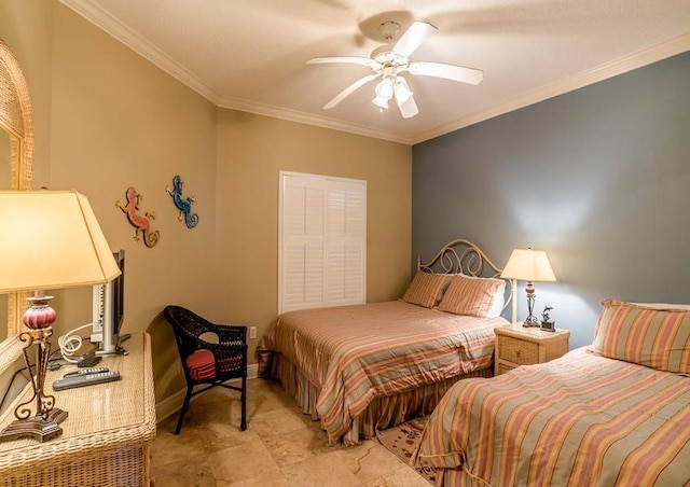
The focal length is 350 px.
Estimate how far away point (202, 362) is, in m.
2.607
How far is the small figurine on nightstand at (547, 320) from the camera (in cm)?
286.7
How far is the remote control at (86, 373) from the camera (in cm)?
140.7
